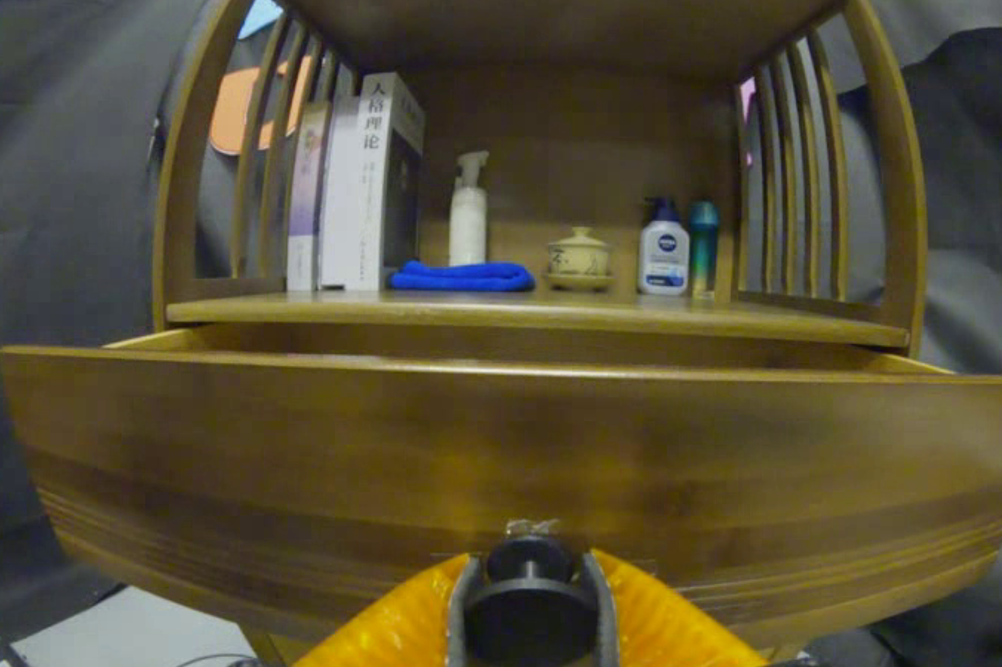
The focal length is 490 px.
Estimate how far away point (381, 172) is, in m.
0.417
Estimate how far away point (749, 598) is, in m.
0.163
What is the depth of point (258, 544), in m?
0.151
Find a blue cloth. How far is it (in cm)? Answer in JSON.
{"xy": [495, 274], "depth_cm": 47.0}
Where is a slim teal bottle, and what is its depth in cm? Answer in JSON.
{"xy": [706, 223], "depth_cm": 56.1}
